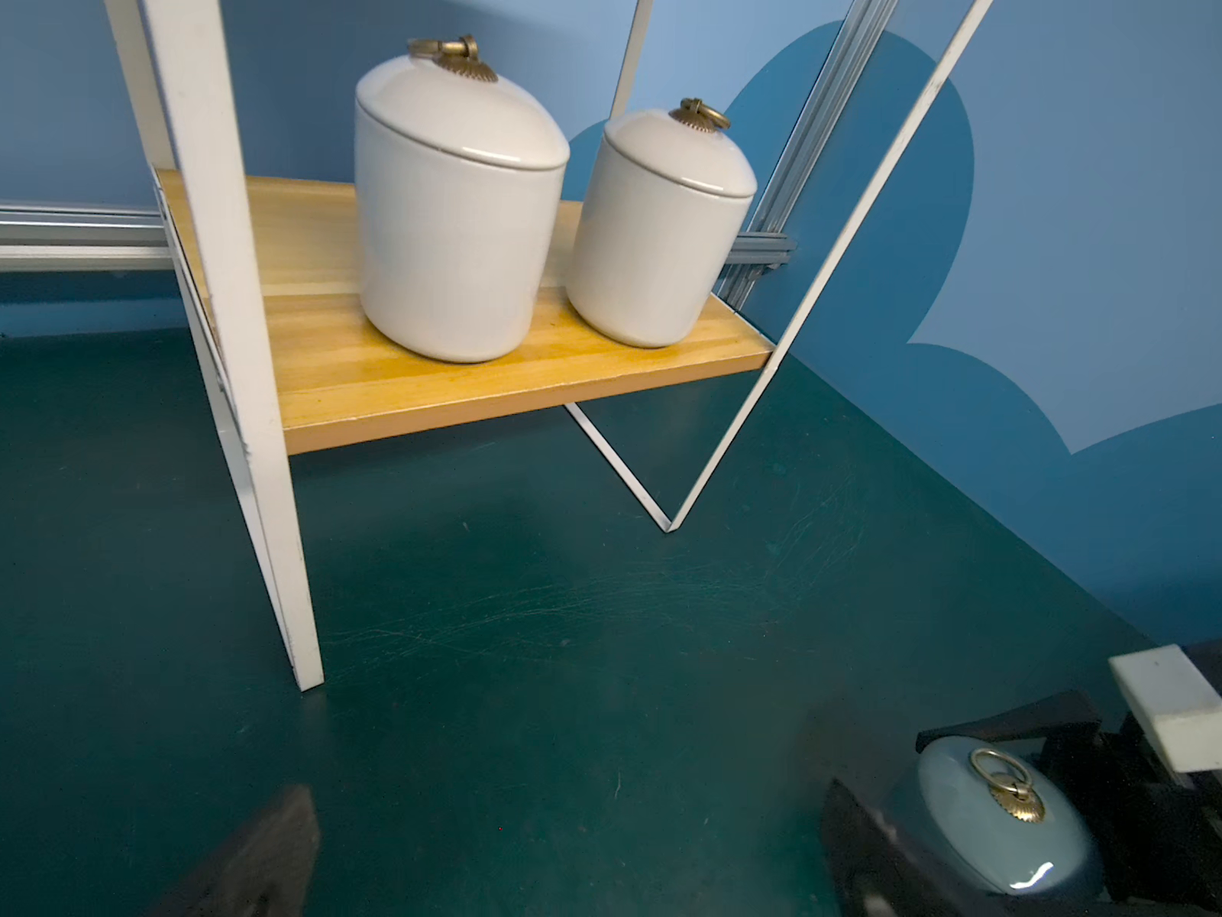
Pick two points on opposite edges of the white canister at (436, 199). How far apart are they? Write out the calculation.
Real size ~ 7.0 cm
Edge pixels: (357, 199), (558, 199)
Size in pixels = 558 - 357 = 201 px
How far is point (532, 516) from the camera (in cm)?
38.6
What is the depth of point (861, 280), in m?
0.687
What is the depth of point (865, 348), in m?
0.704
